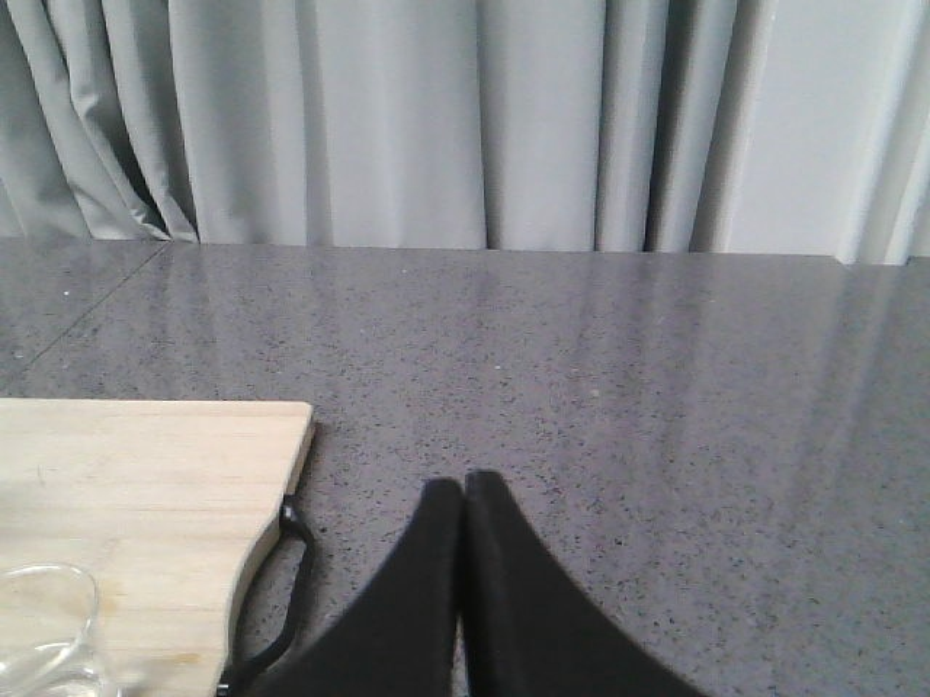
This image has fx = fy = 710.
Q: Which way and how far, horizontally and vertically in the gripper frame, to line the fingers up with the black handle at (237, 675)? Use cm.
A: It's 8.6 centimetres left and 14.2 centimetres down in the gripper's frame.
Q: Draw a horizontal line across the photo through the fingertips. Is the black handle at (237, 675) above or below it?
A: The black handle at (237, 675) appears below the fingertips in the photo.
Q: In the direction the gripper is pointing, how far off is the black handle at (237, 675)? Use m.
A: Something like 0.108 metres.
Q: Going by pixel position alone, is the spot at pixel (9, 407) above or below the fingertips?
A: The spot at pixel (9, 407) appears above the fingertips in the image.
